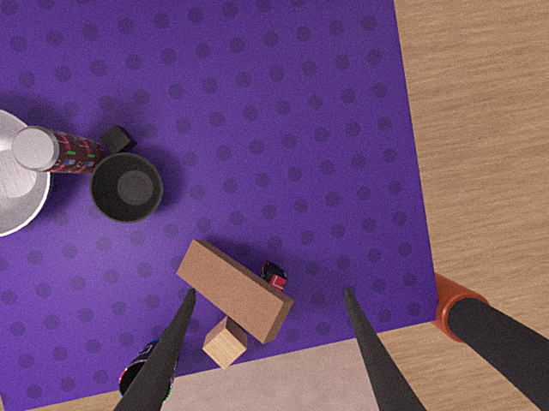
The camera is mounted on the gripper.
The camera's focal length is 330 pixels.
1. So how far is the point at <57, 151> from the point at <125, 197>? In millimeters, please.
144
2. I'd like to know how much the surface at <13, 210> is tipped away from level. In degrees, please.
39
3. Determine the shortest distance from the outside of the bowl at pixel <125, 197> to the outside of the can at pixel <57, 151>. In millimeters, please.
6
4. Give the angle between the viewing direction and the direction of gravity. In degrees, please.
6
